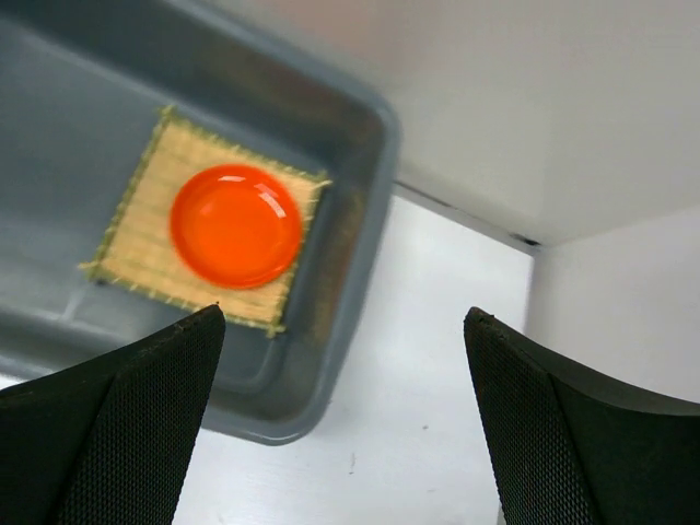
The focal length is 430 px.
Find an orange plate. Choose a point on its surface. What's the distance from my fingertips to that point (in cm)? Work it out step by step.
Where the fingertips would meet: pixel (342, 314), depth ≈ 14.9 cm
Orange plate: pixel (234, 218), depth ≈ 51.5 cm
Ahead = object depth - fingertip depth = 51.5 - 14.9 = 36.6 cm
Right of the fingertips ≈ -14.4 cm
Down from the fingertips ≈ -6.9 cm
Total distance = sqrt(ahead^2 + right^2 + down^2) = sqrt(36.6^2 + (-14.4)^2 + (-6.9)^2) = 39.9 cm
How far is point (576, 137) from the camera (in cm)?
46.5
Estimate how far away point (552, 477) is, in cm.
8.1
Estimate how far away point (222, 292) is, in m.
0.49
